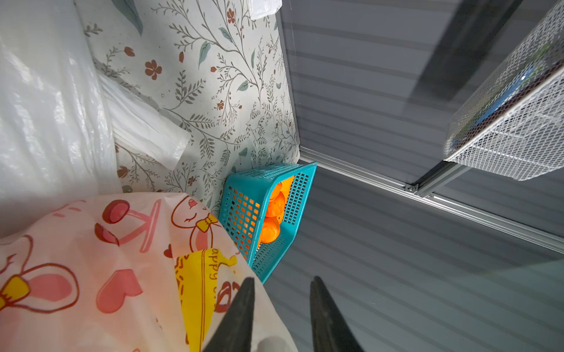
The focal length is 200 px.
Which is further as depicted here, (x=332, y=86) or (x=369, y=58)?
(x=332, y=86)

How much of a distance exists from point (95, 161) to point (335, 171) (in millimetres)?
728

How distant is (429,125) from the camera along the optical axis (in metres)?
0.455

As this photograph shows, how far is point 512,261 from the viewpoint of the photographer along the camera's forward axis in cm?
60.0

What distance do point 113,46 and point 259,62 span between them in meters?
0.225

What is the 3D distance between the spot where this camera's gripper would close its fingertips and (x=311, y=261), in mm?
646

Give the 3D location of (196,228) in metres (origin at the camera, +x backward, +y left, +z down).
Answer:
(-0.197, 0.085, 0.050)

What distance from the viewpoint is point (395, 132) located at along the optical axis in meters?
0.520

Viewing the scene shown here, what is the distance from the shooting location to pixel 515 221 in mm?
610

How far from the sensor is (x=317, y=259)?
0.688 metres

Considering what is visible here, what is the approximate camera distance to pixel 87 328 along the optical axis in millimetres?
110

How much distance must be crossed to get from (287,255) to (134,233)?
0.609 metres

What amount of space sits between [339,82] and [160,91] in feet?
1.278

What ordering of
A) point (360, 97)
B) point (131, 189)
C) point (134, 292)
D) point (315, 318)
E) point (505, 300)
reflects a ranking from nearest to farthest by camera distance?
1. point (315, 318)
2. point (134, 292)
3. point (131, 189)
4. point (360, 97)
5. point (505, 300)

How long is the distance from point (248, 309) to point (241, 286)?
0.034 feet

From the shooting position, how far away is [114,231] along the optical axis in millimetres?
154

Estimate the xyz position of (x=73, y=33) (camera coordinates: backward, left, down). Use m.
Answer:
(-0.126, 0.133, -0.086)

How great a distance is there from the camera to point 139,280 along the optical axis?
0.141 m

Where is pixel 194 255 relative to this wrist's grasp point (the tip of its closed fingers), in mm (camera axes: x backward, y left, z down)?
(-88, 81, 19)

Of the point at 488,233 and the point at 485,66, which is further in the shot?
the point at 488,233

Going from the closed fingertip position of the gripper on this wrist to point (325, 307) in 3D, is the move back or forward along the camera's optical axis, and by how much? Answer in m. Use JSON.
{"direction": "back", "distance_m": 0.021}

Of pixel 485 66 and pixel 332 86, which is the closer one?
pixel 485 66

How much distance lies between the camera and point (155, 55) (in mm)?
190

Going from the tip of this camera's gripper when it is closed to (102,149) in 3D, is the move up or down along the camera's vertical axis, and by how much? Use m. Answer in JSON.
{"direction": "up", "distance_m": 0.071}

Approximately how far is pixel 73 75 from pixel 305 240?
27.18 inches

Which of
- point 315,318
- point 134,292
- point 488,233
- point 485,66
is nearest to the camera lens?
point 315,318

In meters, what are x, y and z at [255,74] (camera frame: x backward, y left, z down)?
(-0.345, 0.045, -0.167)
